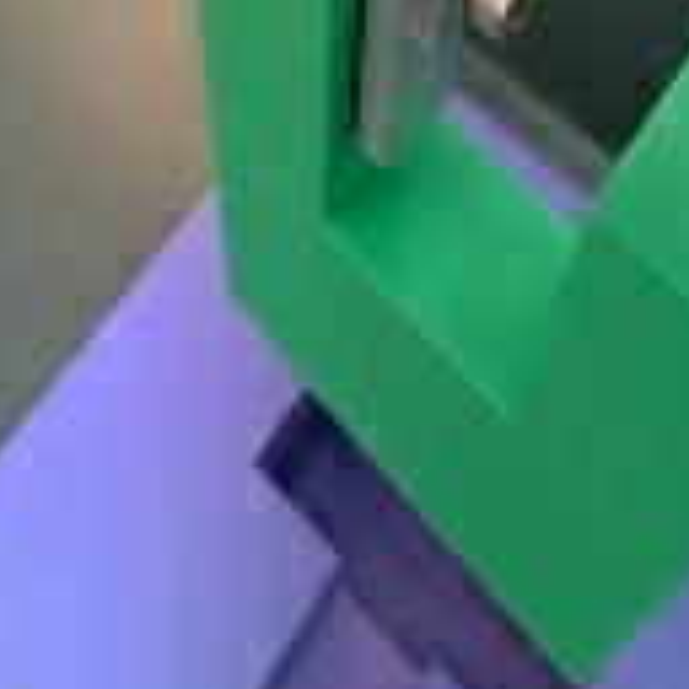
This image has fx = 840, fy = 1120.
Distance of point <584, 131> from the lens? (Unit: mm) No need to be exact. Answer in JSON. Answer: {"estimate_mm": 381}
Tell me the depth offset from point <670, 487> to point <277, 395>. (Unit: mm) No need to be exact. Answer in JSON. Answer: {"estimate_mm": 153}
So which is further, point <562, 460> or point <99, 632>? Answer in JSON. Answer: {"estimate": "point <99, 632>"}
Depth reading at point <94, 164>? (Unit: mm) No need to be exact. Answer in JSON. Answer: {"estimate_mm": 362}
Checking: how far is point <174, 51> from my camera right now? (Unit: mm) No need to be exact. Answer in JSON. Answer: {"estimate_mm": 385}
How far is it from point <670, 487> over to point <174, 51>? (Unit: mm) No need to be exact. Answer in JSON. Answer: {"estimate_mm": 316}
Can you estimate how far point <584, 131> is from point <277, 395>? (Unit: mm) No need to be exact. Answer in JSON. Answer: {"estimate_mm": 188}
